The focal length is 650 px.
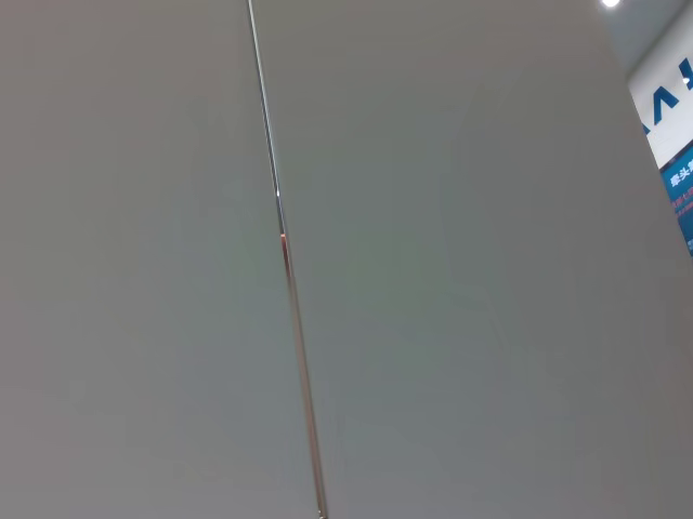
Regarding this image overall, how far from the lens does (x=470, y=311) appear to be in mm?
598

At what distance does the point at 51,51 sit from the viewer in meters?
0.60

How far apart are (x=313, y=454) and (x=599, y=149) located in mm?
427

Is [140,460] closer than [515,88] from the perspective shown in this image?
Yes

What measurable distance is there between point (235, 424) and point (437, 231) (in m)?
0.25

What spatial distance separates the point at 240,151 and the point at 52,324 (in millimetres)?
217

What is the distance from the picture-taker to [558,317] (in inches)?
24.24

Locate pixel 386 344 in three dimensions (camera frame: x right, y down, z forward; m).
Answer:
(0.028, 0.073, 0.570)

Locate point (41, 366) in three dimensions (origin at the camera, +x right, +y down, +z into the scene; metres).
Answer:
(-0.242, 0.082, 0.514)

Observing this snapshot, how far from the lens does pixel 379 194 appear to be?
2.019 feet

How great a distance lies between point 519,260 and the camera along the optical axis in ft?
2.05

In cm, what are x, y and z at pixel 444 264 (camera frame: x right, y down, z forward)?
(8.4, 0.3, 60.7)

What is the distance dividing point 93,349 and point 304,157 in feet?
0.81

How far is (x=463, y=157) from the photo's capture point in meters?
0.65

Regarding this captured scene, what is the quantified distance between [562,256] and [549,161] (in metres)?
0.10

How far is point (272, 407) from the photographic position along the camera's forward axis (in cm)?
53.5

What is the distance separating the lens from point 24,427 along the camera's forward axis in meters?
0.50

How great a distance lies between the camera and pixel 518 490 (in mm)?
555

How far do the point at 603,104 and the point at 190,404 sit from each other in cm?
52.2
